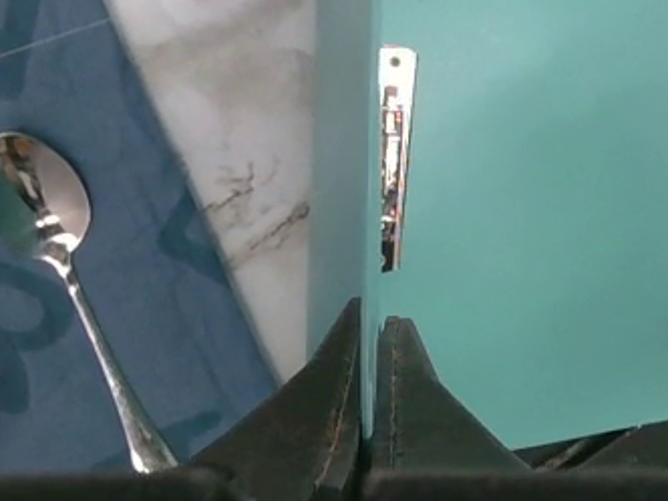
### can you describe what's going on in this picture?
dark gripper fingers are closed around the edge of a thin teal sheet that looks like part of a folder, with a shiny metal strip on the teal panel beside it. off to the left, a metal spoon lies on a blue patterned surface, next to a strip of marble-look surface.

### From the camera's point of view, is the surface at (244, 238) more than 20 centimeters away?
yes

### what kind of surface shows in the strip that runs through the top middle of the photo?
a pale, marble-look surface with dark veins

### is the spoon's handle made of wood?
no, it's shiny metal

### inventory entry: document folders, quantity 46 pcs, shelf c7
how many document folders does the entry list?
the entry lists 46 pcs.

